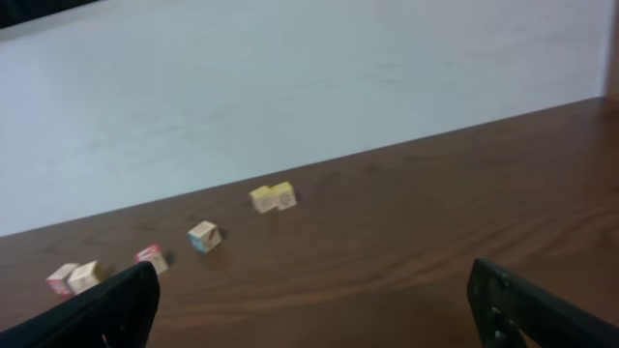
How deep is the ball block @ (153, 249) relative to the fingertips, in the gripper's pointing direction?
0.272 meters
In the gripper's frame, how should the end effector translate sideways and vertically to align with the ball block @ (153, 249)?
0.212 meters to the left; 0.203 meters down
